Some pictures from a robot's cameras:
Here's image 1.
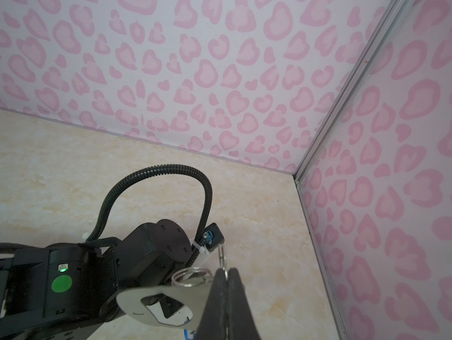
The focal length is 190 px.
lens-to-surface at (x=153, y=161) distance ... 60.2 cm
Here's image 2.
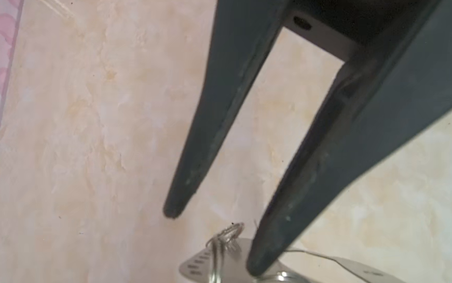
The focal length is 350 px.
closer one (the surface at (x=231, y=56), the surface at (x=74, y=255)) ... The surface at (x=231, y=56)
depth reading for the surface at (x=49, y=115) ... 56.1 cm
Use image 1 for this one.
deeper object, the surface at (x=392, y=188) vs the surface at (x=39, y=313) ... The surface at (x=392, y=188)
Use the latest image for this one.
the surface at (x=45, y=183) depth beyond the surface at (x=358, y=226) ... 16.6 cm
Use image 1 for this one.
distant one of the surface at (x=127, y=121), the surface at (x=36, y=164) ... The surface at (x=127, y=121)
